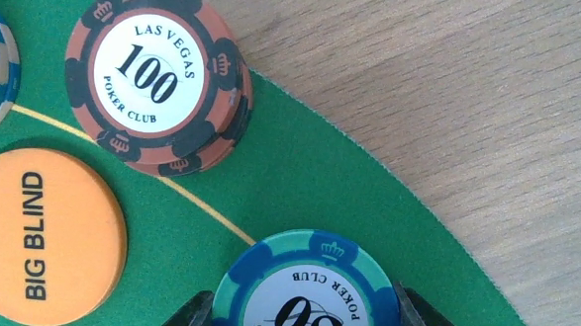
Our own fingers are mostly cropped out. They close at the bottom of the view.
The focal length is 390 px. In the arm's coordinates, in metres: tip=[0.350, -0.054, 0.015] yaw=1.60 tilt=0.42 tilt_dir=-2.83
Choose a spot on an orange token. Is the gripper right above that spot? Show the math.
Orange token: pixel (56, 241)
Going straight down, the gripper lands at: (305, 312)
Error right in the image: about -0.066 m
Error up in the image: about 0.016 m
Image right, in the arm's axes = (cos(yaw), sin(yaw)) = (cos(1.60), sin(1.60)) = (-0.029, 1.000)
Image up, in the arm's axes = (-sin(yaw), cos(yaw)) = (-1.000, -0.029)
Move = error right * image right + error up * image up = -0.066 * (-0.029, 1.000) + 0.016 * (-1.000, -0.029) = (-0.014, -0.066) m
New position = tip + move = (0.350, -0.054) + (-0.014, -0.066) = (0.336, -0.120) m
Distance to move = sqrt((-0.014)^2 + (-0.066)^2) = 0.067 m
Lined up (within 0.02 m)? 0.067 >= 0.02, so no
